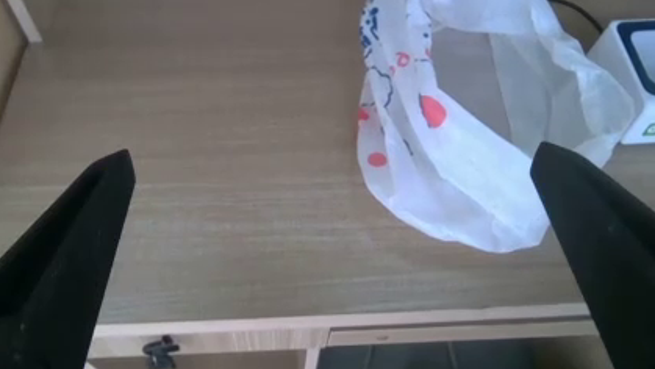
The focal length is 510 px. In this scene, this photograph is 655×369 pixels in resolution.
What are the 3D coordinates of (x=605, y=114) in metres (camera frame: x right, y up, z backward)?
(0.228, 0.057, -0.453)

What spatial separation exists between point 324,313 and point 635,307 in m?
0.318

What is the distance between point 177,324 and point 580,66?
402 millimetres

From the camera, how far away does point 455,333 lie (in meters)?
0.501

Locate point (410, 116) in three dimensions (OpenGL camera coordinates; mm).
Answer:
(63, 53, -419)

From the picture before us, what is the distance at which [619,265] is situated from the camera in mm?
96

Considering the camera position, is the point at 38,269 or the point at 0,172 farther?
the point at 0,172

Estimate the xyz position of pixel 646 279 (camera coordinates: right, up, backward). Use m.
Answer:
(0.051, -0.015, -0.089)

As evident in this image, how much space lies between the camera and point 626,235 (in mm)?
94

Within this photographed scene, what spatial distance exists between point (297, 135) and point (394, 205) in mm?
129

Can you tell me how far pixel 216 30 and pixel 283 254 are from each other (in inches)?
11.03

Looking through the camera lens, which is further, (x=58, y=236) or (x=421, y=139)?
(x=421, y=139)

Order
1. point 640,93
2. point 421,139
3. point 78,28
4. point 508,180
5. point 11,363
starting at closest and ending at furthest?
point 11,363 → point 508,180 → point 421,139 → point 640,93 → point 78,28

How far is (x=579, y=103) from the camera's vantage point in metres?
0.475

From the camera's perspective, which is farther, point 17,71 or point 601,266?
point 17,71

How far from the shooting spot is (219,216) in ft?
1.428

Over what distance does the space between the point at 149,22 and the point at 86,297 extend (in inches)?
20.96

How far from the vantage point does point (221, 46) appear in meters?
0.551

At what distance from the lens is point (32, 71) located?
1.672 feet

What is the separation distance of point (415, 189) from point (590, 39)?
13.26 inches

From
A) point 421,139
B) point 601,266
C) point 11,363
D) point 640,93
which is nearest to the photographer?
point 11,363

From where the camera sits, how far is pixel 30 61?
51.6 centimetres

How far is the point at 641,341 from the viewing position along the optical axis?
0.299 feet
